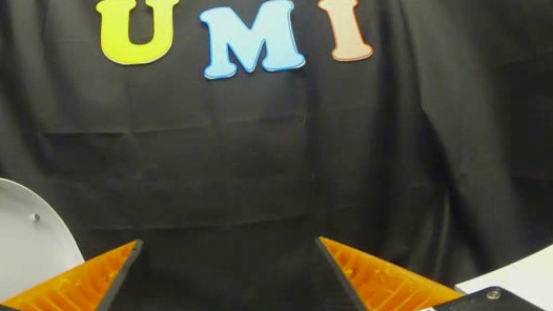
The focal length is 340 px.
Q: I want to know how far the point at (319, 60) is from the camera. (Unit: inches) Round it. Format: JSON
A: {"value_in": 49}
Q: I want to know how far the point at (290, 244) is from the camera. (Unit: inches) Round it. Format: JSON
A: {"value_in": 47}
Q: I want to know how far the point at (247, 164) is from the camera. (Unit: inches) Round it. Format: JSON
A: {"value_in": 46}
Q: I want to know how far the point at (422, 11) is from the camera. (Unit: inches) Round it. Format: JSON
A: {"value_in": 45}
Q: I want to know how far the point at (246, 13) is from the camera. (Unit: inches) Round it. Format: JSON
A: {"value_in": 49}
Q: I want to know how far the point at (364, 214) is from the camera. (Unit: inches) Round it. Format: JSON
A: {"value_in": 49}
